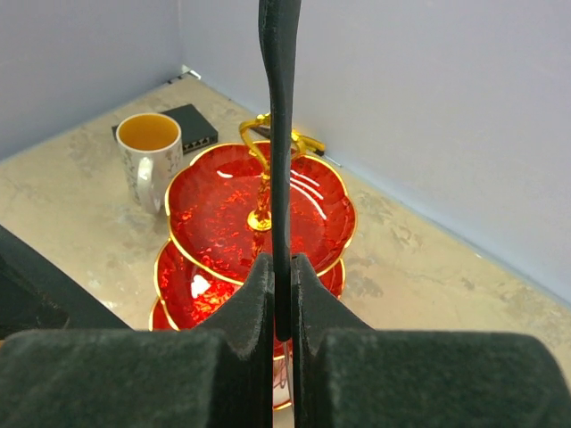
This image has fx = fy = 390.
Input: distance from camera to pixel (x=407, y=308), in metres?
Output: It's 0.564 m away.
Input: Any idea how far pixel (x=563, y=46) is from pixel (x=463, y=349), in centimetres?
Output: They're about 58.5 cm apart.
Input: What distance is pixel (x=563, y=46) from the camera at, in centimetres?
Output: Somewhere near 46.9 cm.
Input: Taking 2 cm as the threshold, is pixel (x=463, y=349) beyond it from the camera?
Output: yep
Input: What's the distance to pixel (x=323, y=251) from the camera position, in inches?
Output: Pixel (x=323, y=251) sits about 12.3 in away.
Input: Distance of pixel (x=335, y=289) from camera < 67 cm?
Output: yep
